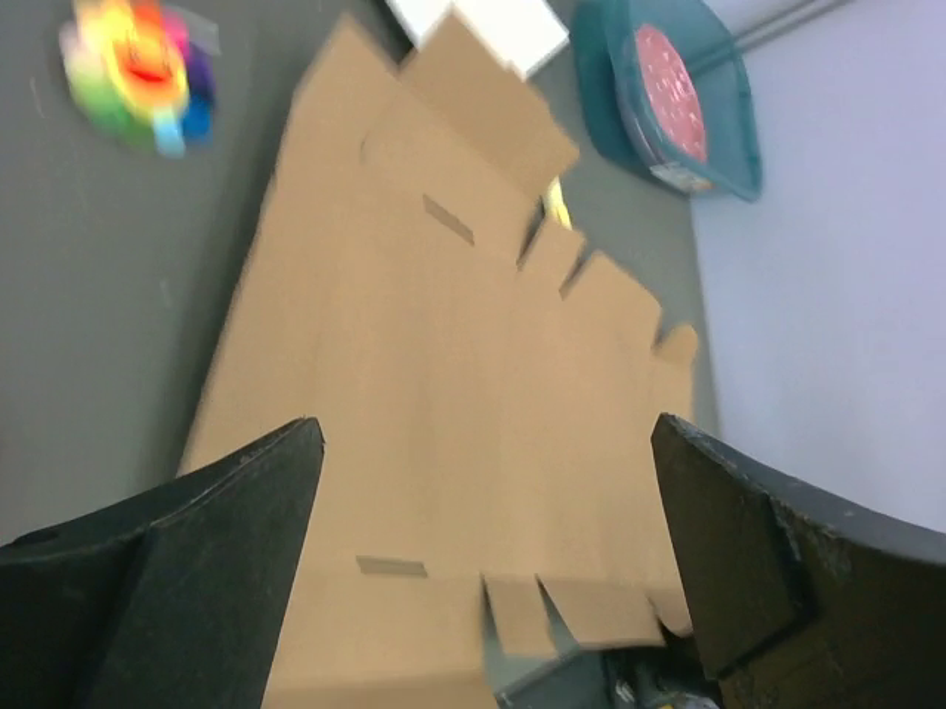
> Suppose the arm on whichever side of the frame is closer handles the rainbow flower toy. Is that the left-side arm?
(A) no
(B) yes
B
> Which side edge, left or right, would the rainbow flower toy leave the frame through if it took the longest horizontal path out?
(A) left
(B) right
B
